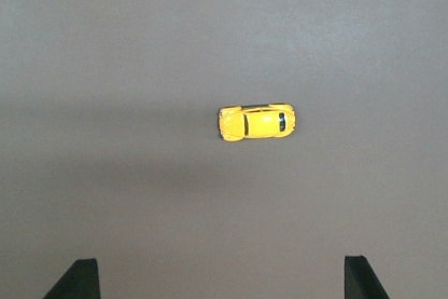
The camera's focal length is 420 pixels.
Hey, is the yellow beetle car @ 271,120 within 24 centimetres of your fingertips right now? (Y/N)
N
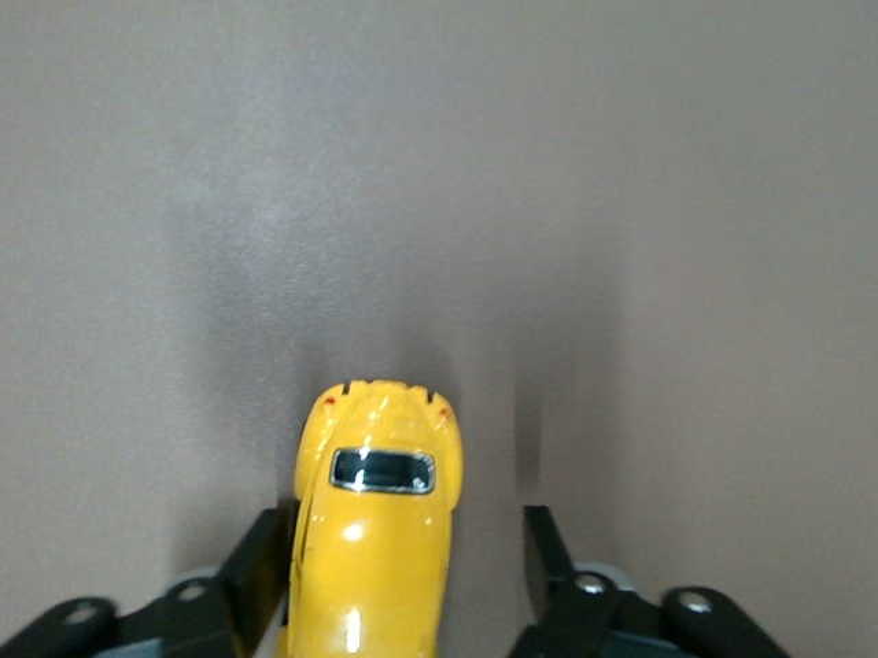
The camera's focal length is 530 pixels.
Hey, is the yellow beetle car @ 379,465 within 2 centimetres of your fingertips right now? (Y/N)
N
